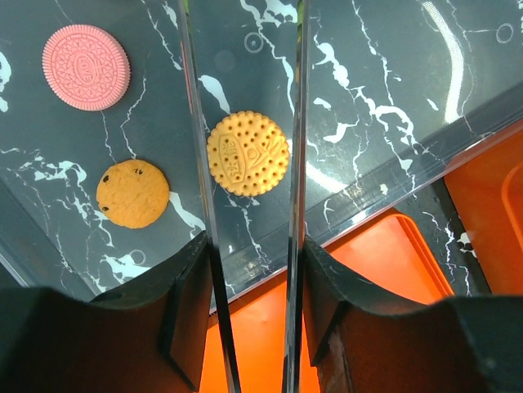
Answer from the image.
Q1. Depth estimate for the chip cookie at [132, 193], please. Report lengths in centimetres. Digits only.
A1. 18.9

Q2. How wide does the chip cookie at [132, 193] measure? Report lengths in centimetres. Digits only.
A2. 4.1

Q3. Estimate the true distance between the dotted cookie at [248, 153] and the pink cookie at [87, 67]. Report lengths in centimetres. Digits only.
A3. 10.1

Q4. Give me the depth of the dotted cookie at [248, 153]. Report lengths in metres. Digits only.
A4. 0.181

